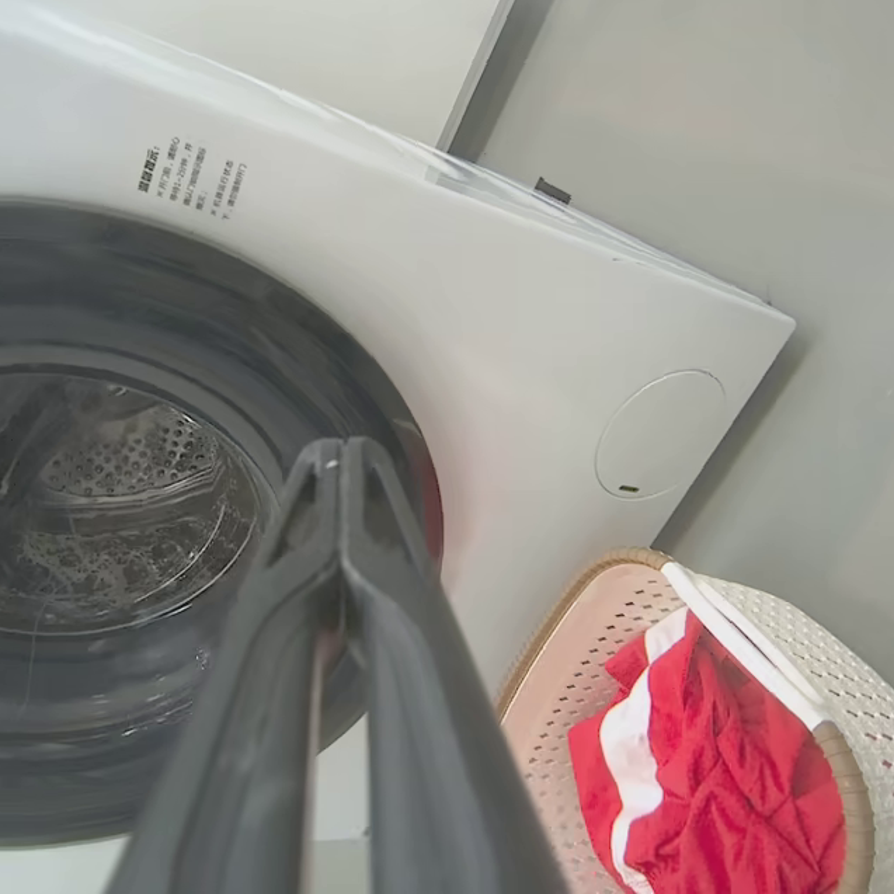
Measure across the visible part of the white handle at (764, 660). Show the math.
True span: about 11.4 cm
Endpoints: (666, 563), (824, 720)
Span in pixels = sqrt((824 - 666)^2 + (720 - 563)^2) = 223 px
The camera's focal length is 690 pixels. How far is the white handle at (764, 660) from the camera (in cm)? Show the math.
Distance from the camera = focal length * true span / span in pixels = 690 * 11.4 / 223 = 35.3 cm
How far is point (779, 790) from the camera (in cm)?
38.7
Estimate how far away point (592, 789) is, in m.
0.51
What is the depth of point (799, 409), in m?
0.49
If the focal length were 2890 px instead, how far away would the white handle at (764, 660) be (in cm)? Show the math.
Distance from the camera = focal length * true span / span in pixels = 2890 * 11.4 / 223 = 147.7 cm
